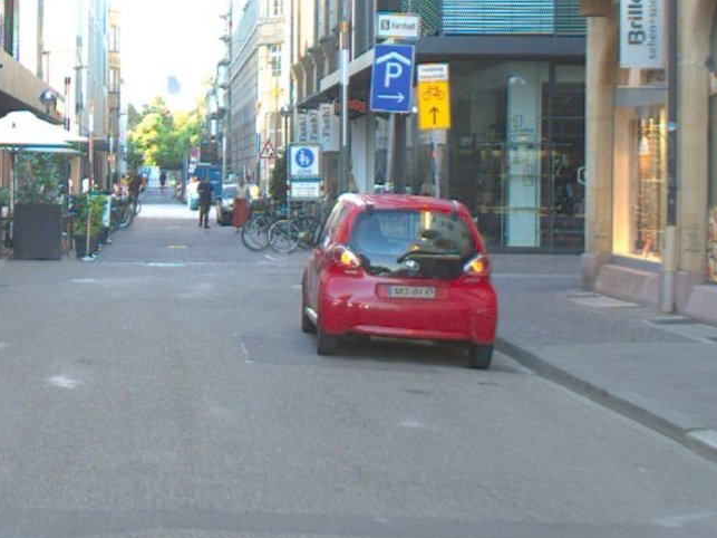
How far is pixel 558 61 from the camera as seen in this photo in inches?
1475

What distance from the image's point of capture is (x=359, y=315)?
1636 cm

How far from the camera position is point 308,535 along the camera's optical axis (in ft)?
27.4

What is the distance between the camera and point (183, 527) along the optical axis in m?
8.37

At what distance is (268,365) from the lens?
1576cm

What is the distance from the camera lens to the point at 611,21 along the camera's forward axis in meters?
24.3

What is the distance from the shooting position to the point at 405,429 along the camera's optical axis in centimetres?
1211

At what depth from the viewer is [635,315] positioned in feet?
69.3

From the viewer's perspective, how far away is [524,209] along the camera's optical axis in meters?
37.7

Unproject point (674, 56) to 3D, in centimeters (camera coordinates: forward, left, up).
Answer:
(2100, -354, 231)
